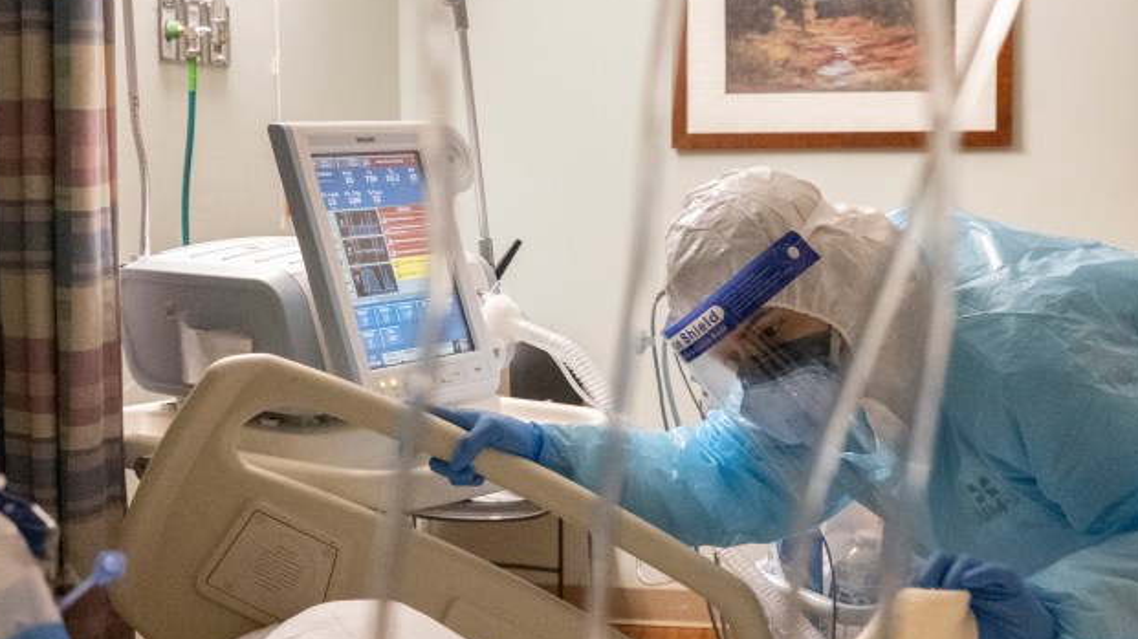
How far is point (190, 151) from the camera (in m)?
2.605
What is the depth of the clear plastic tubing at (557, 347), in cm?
238.3
